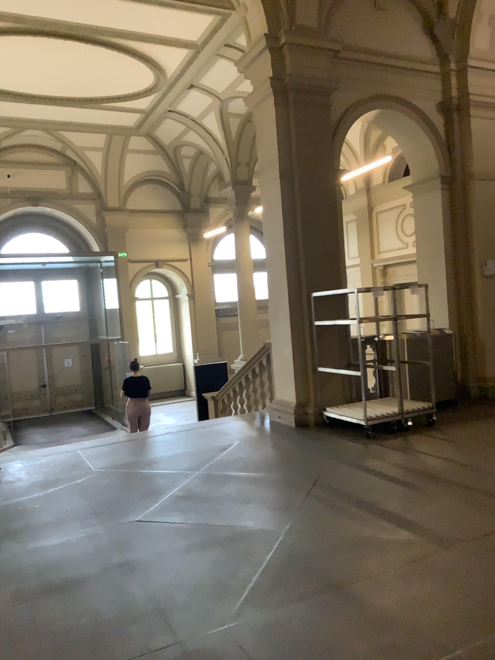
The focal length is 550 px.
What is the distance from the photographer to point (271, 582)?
118 inches

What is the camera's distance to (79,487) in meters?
4.90

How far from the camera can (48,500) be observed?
4.62m

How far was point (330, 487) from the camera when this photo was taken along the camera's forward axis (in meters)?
4.43

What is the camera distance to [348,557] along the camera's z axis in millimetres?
3229

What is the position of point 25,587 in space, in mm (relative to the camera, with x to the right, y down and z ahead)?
(-1278, 1490, 3166)

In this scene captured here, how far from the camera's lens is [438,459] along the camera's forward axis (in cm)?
498

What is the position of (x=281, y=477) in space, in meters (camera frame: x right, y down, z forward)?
(0.28, 1.29, 4.78)

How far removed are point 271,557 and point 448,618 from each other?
42.7 inches

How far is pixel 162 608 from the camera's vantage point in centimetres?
283

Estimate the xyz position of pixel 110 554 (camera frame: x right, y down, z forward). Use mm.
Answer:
(-879, 1445, 3523)

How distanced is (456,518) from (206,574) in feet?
5.66

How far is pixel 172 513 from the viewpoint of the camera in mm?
4145

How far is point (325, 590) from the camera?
288 cm
